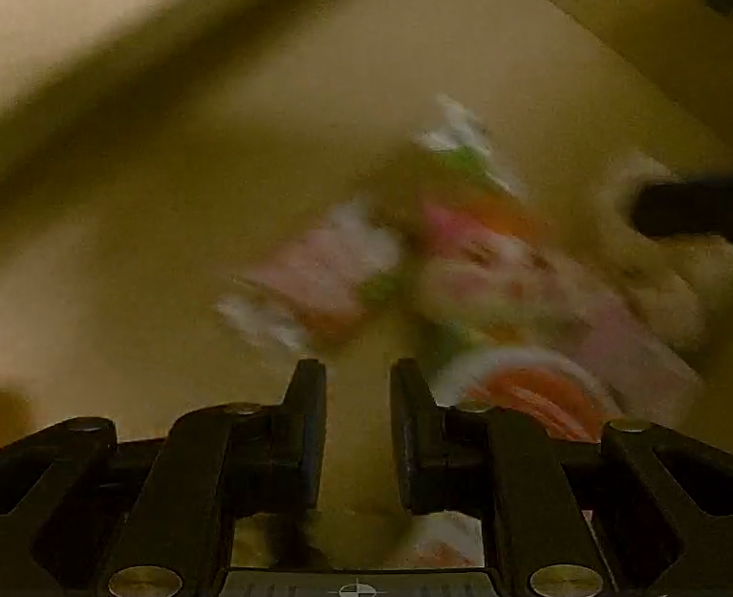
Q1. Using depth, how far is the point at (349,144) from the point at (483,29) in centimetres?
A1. 9.5

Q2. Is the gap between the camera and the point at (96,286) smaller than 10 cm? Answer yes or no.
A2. no

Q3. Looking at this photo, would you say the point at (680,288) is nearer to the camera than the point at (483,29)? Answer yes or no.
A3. yes

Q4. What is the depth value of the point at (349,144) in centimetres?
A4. 27.4

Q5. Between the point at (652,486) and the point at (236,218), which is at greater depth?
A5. point at (236,218)

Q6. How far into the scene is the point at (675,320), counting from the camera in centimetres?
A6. 25.2

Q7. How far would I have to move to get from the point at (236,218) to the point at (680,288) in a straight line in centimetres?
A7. 16.8

